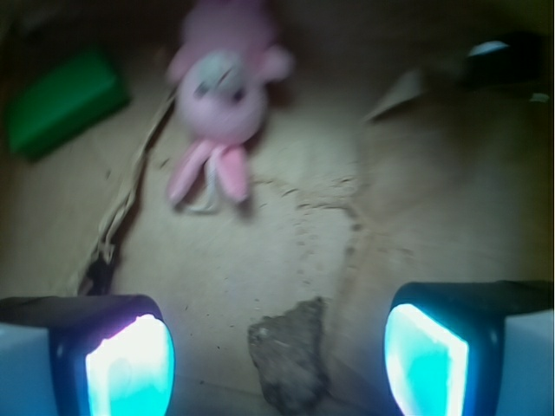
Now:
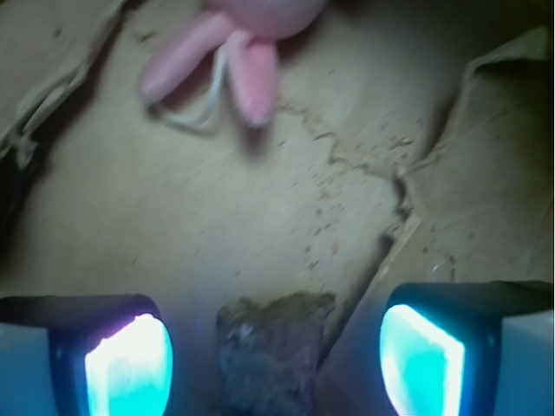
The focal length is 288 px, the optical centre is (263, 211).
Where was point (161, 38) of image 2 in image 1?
[173, 162]
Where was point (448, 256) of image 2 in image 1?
[401, 250]
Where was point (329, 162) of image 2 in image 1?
[298, 208]
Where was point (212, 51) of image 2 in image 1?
[204, 163]
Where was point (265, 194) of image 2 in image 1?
[261, 241]
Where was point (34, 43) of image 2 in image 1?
[93, 184]
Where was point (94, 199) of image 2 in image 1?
[154, 272]
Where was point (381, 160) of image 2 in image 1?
[332, 197]
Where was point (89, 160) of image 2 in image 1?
[146, 248]
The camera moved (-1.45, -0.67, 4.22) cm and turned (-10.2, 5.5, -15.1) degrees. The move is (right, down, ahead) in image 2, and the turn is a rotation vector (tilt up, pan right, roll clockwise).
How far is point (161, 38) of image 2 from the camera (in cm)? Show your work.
In image 1: (173, 162)
Lens distortion: too large to triangulate
Depth by eye: about 8.4 cm
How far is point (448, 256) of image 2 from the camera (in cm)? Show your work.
In image 1: (401, 250)
Lens distortion: too large to triangulate
Depth by eye: about 9.0 cm
